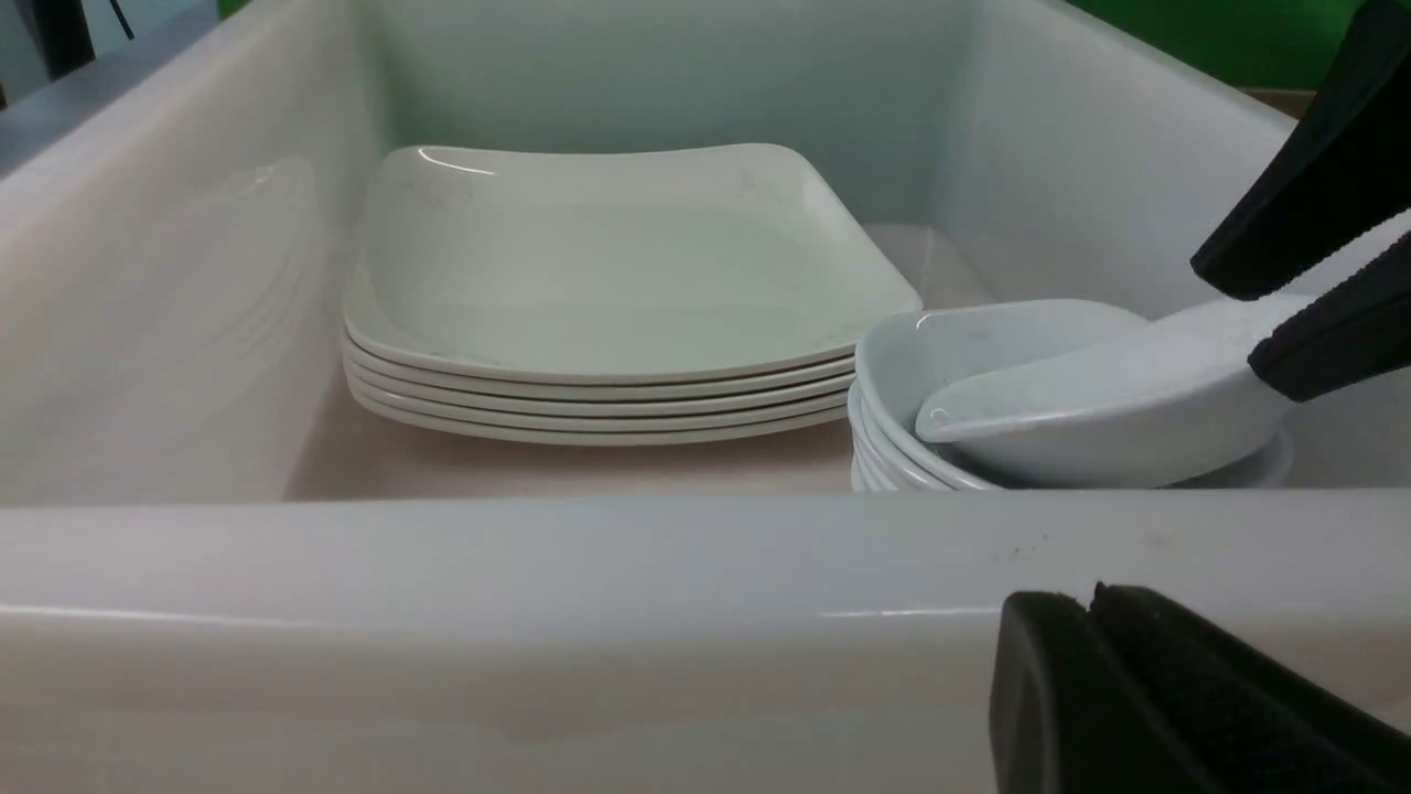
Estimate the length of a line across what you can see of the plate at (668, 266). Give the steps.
Real size ≈ 22.3 cm
Edges: (354, 266), (889, 263)
Apparent size = √((889 − 354)² + (266 − 263)²) = 535 px
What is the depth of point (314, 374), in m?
0.386
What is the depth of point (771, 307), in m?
0.438
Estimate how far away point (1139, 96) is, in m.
0.397
